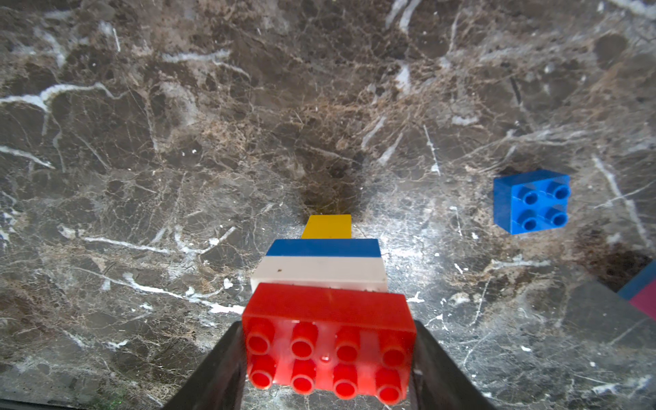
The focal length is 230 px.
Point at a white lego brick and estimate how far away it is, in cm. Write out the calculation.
Location: (356, 274)
Edges: (253, 273), (386, 274)
Size in the image = √((386 - 253)² + (274 - 273)²) = 133 px
Real size ≈ 6.2 cm
Depth = focal length × real size / size in the image = 230 × 6.2 / 133 = 10.7 cm
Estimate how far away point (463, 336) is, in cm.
20.0
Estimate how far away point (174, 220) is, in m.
0.191
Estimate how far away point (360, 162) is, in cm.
16.3
